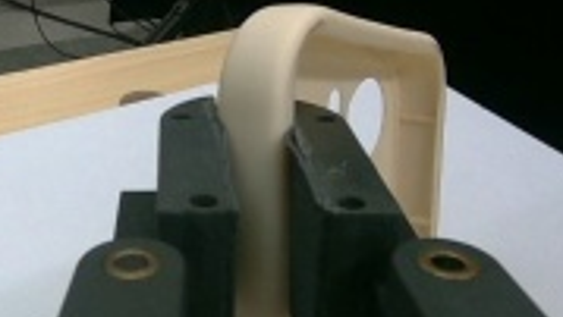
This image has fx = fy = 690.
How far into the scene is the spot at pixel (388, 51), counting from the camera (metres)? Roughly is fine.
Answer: 0.17 m.
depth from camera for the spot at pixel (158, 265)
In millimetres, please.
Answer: 71 mm.
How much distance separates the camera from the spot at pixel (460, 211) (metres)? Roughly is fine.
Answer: 0.47 m.
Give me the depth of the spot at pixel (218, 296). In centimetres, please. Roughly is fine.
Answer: 8 cm.
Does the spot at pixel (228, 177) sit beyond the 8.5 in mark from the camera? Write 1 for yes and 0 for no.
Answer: 0
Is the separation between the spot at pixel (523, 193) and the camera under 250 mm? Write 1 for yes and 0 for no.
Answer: 0
